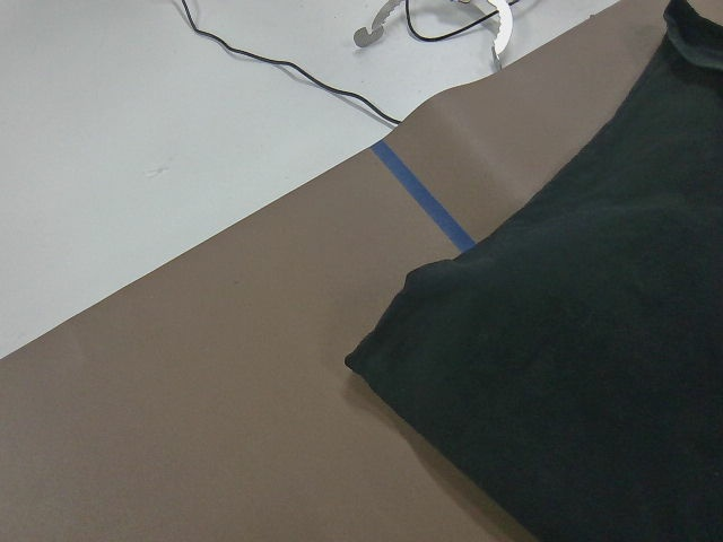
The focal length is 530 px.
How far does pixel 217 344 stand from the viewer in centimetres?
31.3

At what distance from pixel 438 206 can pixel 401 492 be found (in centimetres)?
17.0

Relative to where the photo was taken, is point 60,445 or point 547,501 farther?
point 60,445

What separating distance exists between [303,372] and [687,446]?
7.59 inches

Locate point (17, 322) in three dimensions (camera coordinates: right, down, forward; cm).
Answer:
(-30.8, 4.3, 46.8)

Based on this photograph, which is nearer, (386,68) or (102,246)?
(102,246)

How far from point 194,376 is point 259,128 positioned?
0.313 meters

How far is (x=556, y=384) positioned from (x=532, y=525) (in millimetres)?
65

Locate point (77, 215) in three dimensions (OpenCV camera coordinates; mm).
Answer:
(-281, -58, 518)

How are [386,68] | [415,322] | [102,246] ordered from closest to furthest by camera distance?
[415,322], [102,246], [386,68]

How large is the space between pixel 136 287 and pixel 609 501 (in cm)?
29.3

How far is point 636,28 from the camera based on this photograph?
1.247 feet

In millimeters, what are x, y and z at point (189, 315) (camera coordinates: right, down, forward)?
(-107, 26, 325)

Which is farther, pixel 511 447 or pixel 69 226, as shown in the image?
pixel 69 226

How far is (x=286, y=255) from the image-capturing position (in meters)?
0.334

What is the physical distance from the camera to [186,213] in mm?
497

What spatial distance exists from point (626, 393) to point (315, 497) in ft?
0.523

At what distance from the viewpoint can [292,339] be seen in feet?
1.007

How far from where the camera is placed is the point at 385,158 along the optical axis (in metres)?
0.356

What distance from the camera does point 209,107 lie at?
565 millimetres

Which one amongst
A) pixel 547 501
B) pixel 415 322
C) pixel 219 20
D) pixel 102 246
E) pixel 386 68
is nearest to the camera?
pixel 547 501

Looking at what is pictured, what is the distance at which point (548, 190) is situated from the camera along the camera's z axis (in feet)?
1.039

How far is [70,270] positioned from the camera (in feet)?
1.595
